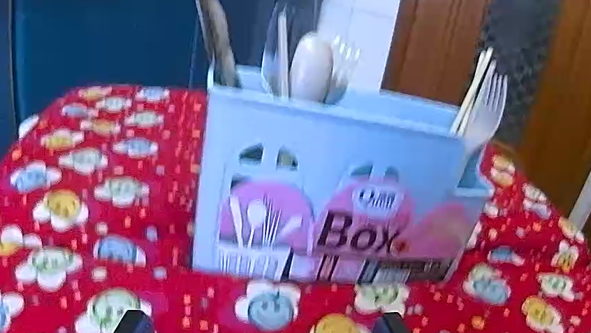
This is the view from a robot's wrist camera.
For the light blue utensil box, the width is 125 mm.
The light blue utensil box sits 235 mm from the camera.
